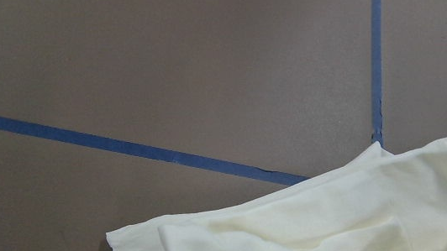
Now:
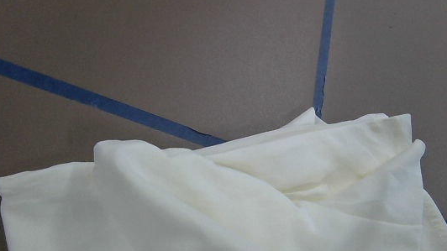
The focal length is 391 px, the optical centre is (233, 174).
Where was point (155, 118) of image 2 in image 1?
[227, 164]
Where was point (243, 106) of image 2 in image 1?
[304, 140]
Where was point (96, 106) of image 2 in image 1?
[176, 162]
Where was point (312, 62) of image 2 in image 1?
[365, 87]
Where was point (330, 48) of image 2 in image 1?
[382, 70]
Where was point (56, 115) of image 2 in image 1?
[146, 174]
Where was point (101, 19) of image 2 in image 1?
[172, 88]
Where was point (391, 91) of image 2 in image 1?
out of view
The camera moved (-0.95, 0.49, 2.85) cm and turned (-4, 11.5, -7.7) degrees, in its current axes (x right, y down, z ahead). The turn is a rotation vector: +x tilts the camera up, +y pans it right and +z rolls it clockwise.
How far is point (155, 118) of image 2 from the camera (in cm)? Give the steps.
In image 1: (227, 164)
Lens distortion: small
With the camera's turn undone = (227, 164) rotated by (4, -11.5, 7.7) degrees = (151, 130)
Parallax in y = 130 - 118 = 12 px
Pixels from centre = 130 - 174 = -44 px
Depth = (focal length * move down - pixels from centre * move ahead) / parallax = (391 * 0.49 - (-44) * 2.85) / 12 = (191.59 - (-125.4)) / 12 = 316.99 / 12 = 26.4 cm
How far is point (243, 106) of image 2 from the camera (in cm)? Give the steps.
In image 1: (304, 140)
Lens distortion: small
With the camera's turn undone = (304, 140) rotated by (4, -11.5, 7.7) degrees = (231, 118)
Parallax in x = 231 - 243 = -12 px
Pixels from centre = 231 - 233 = -2 px
Depth = (focal length * move right - pixels from centre * move ahead) / parallax = (391 * (-0.95) - (-2) * 2.85) / (-12) = (-371.45 - (-5.7)) / (-12) = -365.75 / (-12) = 30.5 cm
